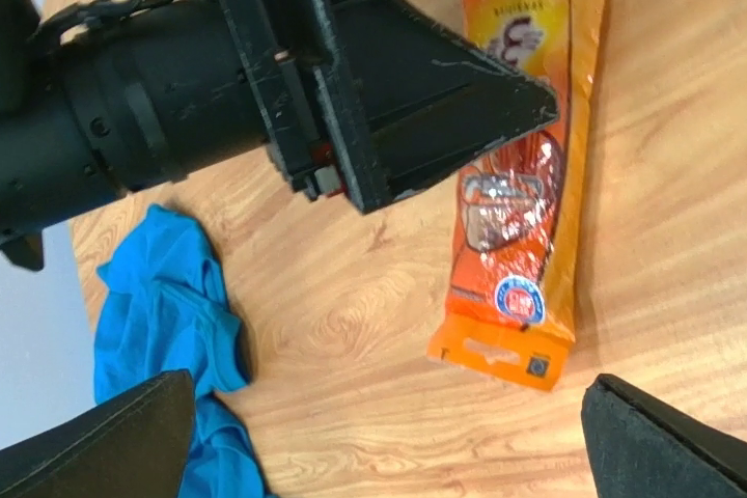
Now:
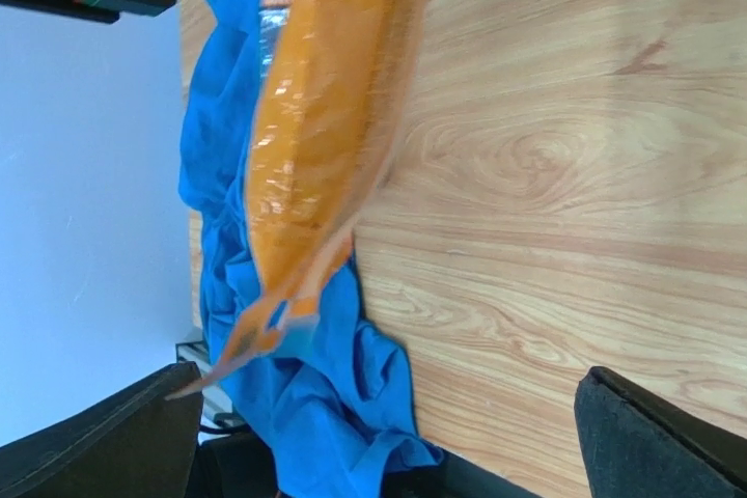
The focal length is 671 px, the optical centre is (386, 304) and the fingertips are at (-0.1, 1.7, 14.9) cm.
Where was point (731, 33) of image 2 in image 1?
[416, 209]
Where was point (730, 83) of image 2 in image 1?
[426, 238]
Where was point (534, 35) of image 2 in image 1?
[317, 241]
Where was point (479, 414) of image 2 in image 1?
out of view
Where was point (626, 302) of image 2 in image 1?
[423, 404]
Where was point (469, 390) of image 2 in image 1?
out of view
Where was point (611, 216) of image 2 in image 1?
[396, 346]
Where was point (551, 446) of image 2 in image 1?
out of view
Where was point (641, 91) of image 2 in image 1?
[385, 258]
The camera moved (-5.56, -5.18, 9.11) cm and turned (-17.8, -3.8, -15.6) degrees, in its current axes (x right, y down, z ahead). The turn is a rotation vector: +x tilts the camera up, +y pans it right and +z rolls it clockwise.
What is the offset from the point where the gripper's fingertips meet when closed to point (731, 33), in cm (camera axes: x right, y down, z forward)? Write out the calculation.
In image 1: (416, 209)
Lens distortion: small
With the camera's turn undone = (416, 209) rotated by (17.8, 3.8, 15.6) degrees = (523, 0)
Parallax in x = 523 − 731 = -208 px
Pixels from centre = 523 − 386 = 137 px
Depth = (focal length × move right − pixels from centre × move ahead) / parallax = (671 × (-5.56) − 137 × 9.11) / (-208) = (-3730.76 − 1248.07) / (-208) = -4978.83 / (-208) = 23.9 cm
Right of the camera ≈ 12.4 cm
Down from the camera ≈ -9.8 cm
From the fingertips = (right, down, depth) − fingertips = (12.4, -9.8, 23.9) − (-0.1, 1.7, 14.9) = (12.5, -11.5, 9.0) cm
Between the fingers? no
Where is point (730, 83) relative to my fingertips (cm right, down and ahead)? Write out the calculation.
In image 1: (426, 238)
Lens distortion: small
With the camera's turn undone = (426, 238) rotated by (17.8, 3.8, 15.6) degrees = (524, 36)
Parallax in x = 524 − 730 = -206 px
Pixels from centre = 524 − 386 = 138 px
Depth = (focal length × move right − pixels from centre × move ahead) / parallax = (671 × (-5.56) − 138 × 9.11) / (-206) = (-3730.76 − 1257.18) / (-206) = -4987.94 / (-206) = 24.2 cm
Right of the camera ≈ 12.5 cm
Down from the camera ≈ -8.1 cm
From the fingertips = (right, down, depth) − fingertips = (12.5, -8.1, 24.2) − (-0.1, 1.7, 14.9) = (12.6, -9.8, 9.3) cm
Between the fingers? no
